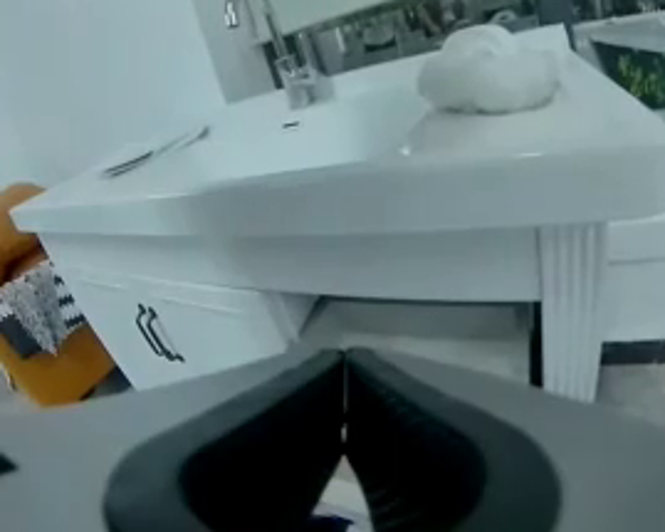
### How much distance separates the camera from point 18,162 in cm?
169.4 centimetres

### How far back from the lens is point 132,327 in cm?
69.4 centimetres

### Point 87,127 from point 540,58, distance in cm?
145.8 centimetres

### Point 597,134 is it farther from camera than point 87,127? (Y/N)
N

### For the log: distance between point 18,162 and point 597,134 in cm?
248.1 centimetres

